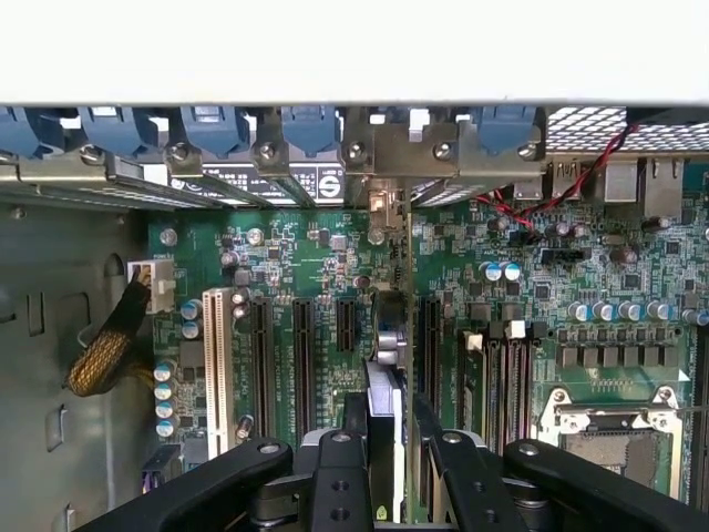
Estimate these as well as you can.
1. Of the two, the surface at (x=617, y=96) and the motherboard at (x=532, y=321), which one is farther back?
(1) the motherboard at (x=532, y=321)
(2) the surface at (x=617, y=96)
1
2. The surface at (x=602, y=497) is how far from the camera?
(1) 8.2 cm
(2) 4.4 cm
1
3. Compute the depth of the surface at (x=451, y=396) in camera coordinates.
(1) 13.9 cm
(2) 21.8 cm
2
